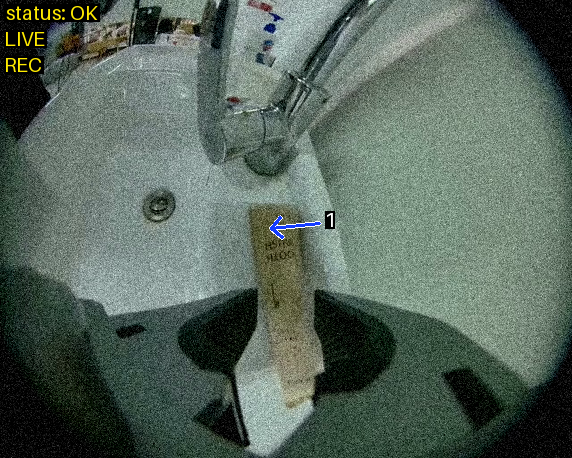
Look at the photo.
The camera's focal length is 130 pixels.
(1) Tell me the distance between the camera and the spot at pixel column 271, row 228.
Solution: 12.3 cm
